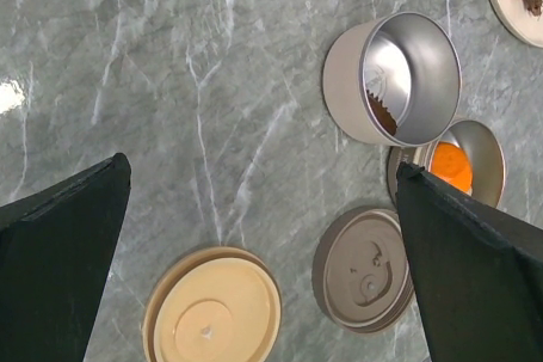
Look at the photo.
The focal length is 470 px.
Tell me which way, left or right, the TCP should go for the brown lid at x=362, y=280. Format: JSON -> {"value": "right"}
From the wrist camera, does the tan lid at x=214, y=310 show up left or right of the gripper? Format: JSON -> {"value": "left"}
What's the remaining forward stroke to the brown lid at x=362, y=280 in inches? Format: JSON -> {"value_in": 3.1}
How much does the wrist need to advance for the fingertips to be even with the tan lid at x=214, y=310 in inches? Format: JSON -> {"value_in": 1.3}
